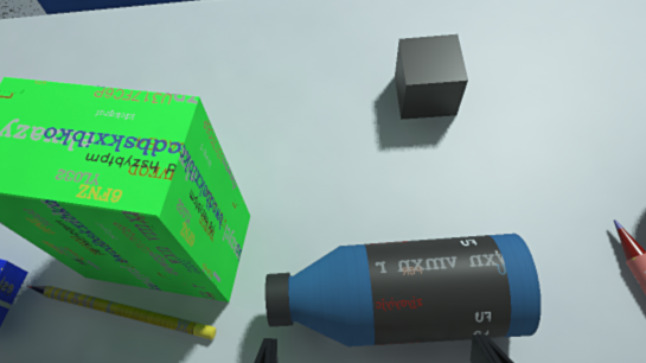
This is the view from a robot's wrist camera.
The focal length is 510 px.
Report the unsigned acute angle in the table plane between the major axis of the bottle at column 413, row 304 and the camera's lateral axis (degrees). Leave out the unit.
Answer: 4
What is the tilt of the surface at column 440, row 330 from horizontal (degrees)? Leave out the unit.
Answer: 65
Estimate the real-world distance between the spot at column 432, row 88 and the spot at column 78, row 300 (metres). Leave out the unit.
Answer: 0.271
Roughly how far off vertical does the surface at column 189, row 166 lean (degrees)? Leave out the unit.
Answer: 0
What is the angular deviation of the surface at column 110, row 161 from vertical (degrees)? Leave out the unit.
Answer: 90
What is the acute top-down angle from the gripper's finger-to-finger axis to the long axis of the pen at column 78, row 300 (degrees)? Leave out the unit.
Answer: 16
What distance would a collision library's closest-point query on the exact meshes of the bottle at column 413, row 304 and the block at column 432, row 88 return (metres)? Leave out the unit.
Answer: 0.106
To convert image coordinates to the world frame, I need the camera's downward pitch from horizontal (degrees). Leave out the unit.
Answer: 63
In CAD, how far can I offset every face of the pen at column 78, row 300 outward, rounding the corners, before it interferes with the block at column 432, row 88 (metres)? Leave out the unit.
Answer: 0.196
